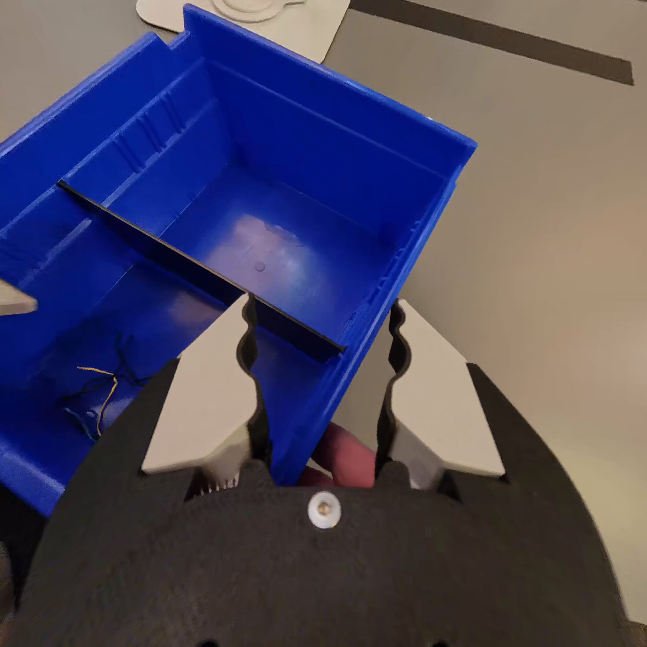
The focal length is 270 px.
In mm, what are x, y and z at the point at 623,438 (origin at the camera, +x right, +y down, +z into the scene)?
(247, 95, 224)

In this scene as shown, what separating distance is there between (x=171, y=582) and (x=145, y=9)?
20.49 inches

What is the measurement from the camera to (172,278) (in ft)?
0.75

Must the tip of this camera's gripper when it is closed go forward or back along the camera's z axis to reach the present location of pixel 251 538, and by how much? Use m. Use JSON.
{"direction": "back", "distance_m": 0.107}

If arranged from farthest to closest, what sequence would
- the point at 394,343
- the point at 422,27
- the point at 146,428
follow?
the point at 422,27 > the point at 394,343 > the point at 146,428

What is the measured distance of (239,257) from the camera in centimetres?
24.0

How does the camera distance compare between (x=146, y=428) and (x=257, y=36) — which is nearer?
(x=146, y=428)

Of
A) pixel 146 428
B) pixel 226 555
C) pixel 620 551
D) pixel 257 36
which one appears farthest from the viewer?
pixel 620 551

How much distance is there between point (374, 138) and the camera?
18.7 cm

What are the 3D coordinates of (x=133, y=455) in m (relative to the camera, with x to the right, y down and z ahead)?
(-0.043, 0.030, 0.062)

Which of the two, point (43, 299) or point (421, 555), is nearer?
point (421, 555)

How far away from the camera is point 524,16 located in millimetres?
370

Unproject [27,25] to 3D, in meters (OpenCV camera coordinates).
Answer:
(-0.326, -0.329, 0.299)

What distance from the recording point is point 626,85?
1.138 ft

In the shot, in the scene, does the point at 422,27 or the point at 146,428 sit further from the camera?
the point at 422,27

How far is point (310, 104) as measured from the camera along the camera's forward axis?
0.626 feet

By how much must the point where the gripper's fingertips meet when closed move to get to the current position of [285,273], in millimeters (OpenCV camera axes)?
(-34, -30, 86)

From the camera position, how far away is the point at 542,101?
32.7 centimetres

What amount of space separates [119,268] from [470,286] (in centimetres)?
30.3

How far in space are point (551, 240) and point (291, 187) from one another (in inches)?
10.44

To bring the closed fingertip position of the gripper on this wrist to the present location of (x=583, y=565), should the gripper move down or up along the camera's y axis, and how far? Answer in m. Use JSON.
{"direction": "down", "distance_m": 0.056}

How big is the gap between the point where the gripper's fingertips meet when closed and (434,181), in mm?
119

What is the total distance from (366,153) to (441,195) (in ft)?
0.24

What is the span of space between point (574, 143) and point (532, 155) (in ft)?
0.20

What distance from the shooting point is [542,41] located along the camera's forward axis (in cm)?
35.8

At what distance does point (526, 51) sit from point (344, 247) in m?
0.38

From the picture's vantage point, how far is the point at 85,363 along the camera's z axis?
20.4cm
